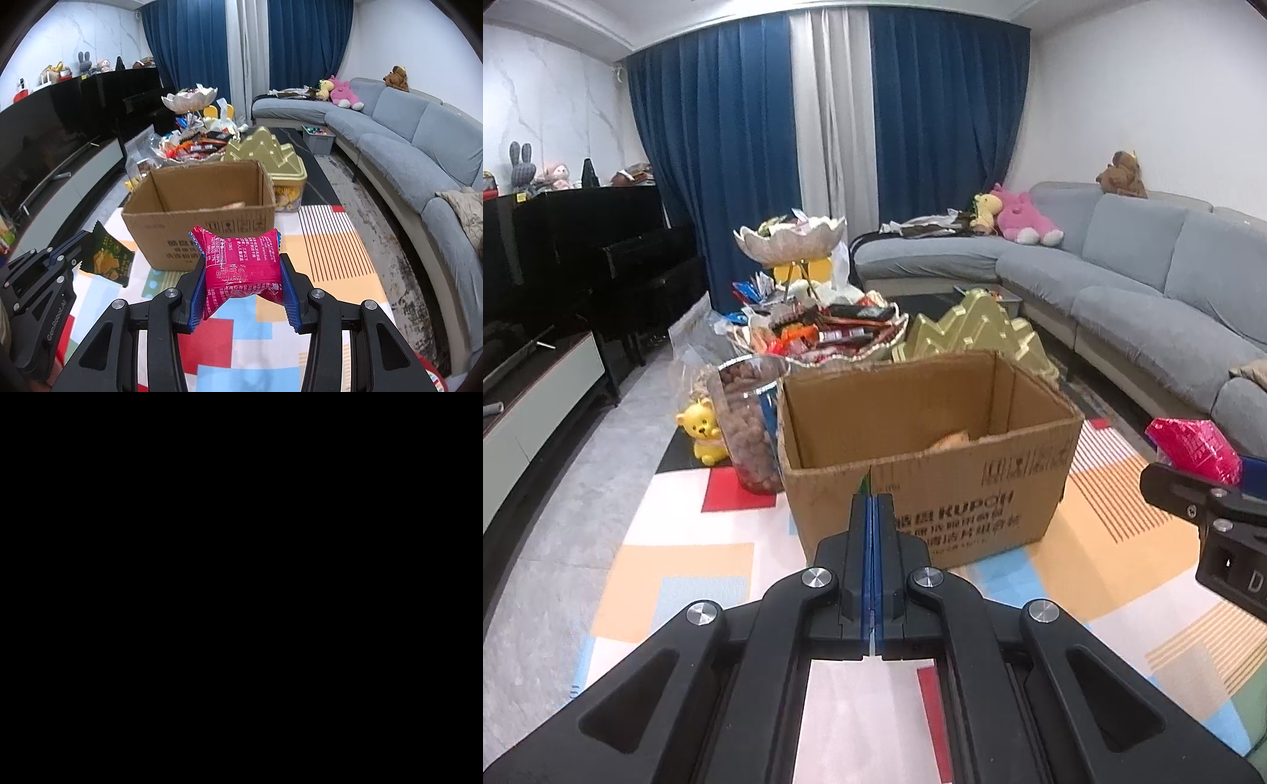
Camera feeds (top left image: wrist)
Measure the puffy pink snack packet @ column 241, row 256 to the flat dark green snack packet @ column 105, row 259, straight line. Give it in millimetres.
Close to 157 millimetres.
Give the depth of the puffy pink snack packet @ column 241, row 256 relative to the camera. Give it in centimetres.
Approximately 9.8 centimetres.
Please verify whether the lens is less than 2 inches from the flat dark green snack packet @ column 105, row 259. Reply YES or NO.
NO
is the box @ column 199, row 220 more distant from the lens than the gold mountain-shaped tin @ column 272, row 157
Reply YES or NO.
NO
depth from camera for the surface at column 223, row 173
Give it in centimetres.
Approximately 36.3 centimetres.
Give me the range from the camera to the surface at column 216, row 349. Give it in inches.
The surface at column 216, row 349 sits about 8.7 inches away.
